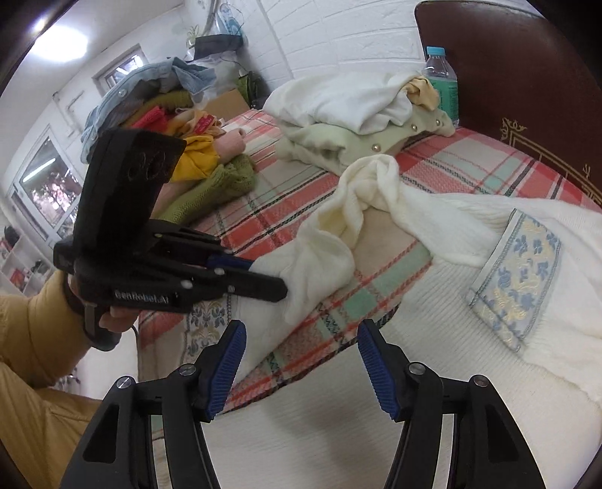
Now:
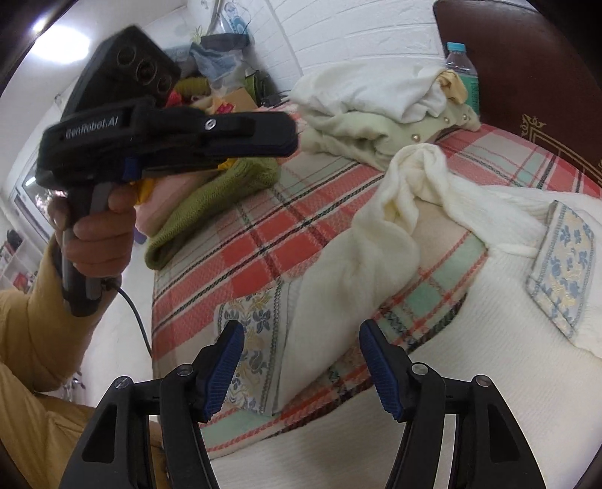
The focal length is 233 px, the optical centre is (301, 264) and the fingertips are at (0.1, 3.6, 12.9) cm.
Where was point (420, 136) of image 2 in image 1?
[381, 146]
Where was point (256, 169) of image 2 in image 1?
[230, 179]
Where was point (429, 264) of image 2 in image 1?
[371, 271]
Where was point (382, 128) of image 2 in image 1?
[340, 141]
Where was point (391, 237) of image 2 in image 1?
[326, 245]
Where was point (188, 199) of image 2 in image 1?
[172, 206]
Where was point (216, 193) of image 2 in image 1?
[195, 201]
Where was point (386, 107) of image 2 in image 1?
[345, 120]
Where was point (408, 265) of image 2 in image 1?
[341, 272]
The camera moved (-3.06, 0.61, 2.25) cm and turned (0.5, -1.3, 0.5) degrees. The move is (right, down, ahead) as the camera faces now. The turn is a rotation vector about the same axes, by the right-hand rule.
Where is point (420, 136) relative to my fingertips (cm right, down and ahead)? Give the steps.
In image 1: (381, 146)
Lens distortion: too large to triangulate
Estimated depth ≈ 19.6 cm
Right of the camera ≈ 12.6 cm
Down from the camera ≈ -13.6 cm
Offset = (right, down, depth) − fingertips = (12.6, -13.6, 19.6) − (0.1, 3.6, 12.9) = (12.5, -17.2, 6.7) cm
Would the fingertips close on that exact spot? no
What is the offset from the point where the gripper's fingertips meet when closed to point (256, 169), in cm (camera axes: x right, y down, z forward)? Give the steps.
In image 1: (230, 179)
Lens distortion: too large to triangulate
Estimated depth ≈ 27.3 cm
Right of the camera ≈ -5.8 cm
Down from the camera ≈ -11.9 cm
Offset = (right, down, depth) − fingertips = (-5.8, -11.9, 27.3) − (0.1, 3.6, 12.9) = (-5.9, -15.5, 14.4) cm
Would the fingertips close on that exact spot? no
